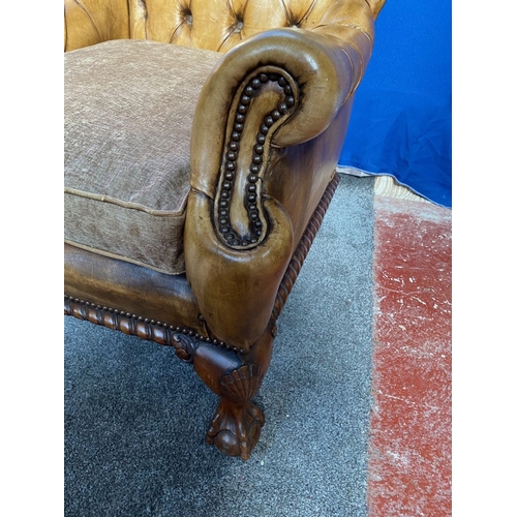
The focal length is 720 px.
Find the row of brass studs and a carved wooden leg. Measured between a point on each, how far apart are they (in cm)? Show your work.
Row of brass studs: pixel (159, 324), depth ≈ 112.0 cm
Carved wooden leg: pixel (236, 394), depth ≈ 111.1 cm
Difference in the image plane ≈ 16.1 cm
Depth difference = 112.0 - 111.1 = 0.9 cm
Straight-line distance = √(difference in the image plane² + depth difference²) = √(16.1² + 0.9²) = 16.1 cm
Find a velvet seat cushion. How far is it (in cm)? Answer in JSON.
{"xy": [130, 147], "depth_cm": 102.1}
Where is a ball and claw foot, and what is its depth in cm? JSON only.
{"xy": [236, 428], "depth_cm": 117.7}
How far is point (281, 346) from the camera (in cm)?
143.2
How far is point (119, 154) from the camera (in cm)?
101.5
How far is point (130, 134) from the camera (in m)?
1.04
